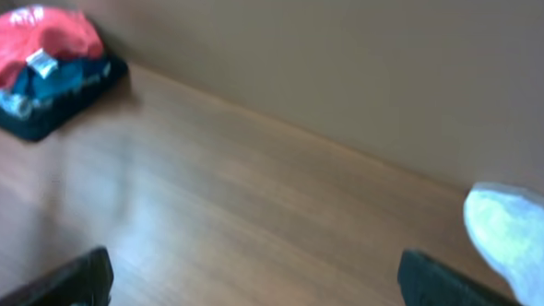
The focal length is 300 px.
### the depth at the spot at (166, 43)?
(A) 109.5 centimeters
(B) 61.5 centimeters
(B)

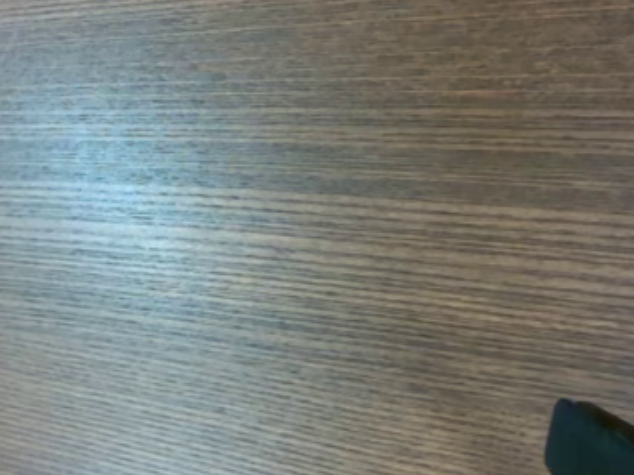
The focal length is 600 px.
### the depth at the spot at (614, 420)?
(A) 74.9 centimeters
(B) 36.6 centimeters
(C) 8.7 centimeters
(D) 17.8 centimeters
(C)

